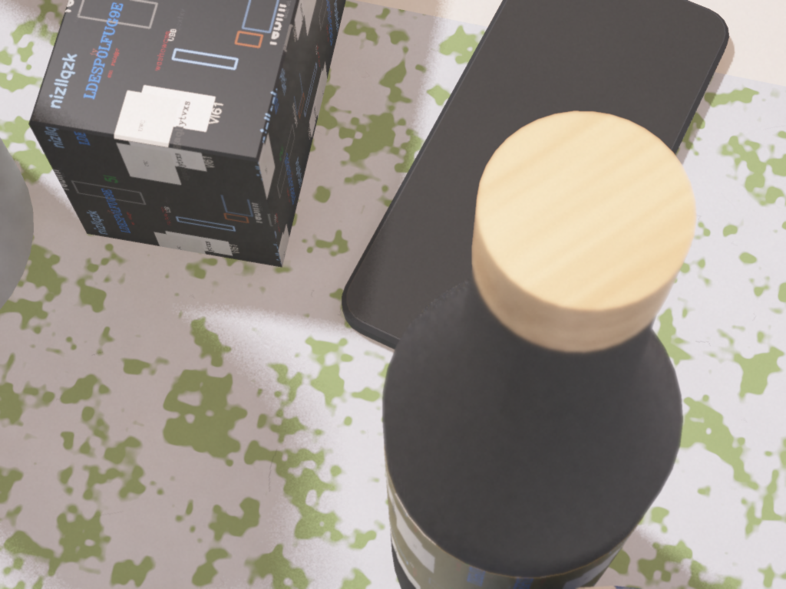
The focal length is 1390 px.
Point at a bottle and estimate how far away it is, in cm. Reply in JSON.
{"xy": [543, 367], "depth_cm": 21.0}
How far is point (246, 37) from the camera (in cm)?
38.3
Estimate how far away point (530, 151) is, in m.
0.194
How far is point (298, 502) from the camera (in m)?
0.411
